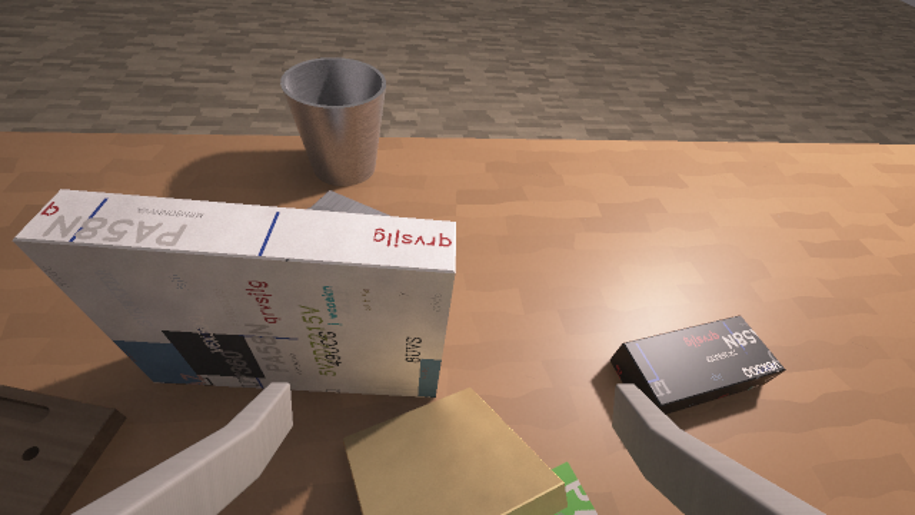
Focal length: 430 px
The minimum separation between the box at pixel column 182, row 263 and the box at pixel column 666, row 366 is 110 millimetres.
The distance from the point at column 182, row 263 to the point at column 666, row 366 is 248 millimetres.
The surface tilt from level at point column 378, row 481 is 39°.
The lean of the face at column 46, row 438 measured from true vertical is 90°.
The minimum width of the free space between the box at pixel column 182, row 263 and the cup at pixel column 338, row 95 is 138 millimetres.
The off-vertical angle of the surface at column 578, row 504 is 90°.
